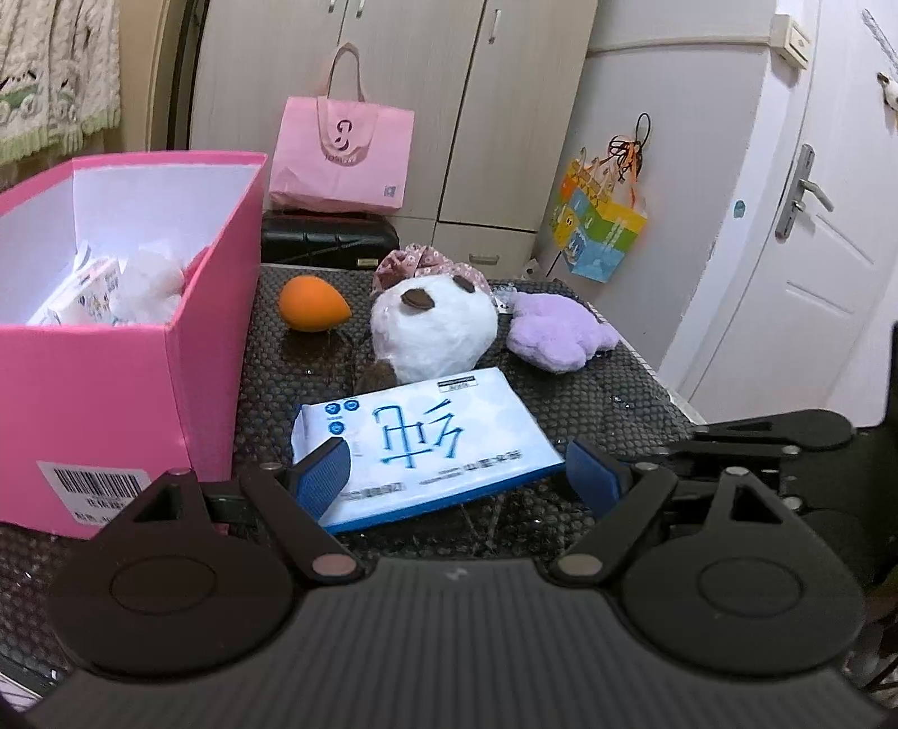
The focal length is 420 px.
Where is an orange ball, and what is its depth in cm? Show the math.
Position in the image: (310, 304)
Endpoints: (297, 276), (324, 330)
Apparent span = sqrt((324 - 297)^2 + (330 - 276)^2) = 60 px
Actual span: about 4.3 cm
Distance from the camera = focal length * actual span / apparent span = 420 * 4.3 / 60 = 30.1 cm
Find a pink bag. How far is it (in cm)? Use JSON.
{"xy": [341, 155], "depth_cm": 85.9}
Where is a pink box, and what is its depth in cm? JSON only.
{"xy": [101, 408], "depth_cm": 8.4}
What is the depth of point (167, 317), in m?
0.220
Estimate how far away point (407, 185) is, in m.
1.072
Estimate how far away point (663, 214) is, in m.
0.787
